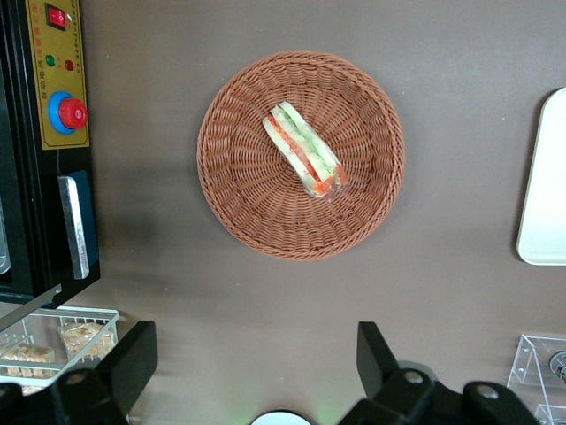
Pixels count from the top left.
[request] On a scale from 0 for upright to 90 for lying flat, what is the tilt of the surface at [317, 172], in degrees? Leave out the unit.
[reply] 56
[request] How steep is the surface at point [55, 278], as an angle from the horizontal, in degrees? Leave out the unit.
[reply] 85
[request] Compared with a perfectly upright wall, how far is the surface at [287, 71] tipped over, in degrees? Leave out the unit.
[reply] 32
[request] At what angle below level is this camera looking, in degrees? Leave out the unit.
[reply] 73
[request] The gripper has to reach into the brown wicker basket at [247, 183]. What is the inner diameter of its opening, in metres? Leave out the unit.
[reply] 0.274
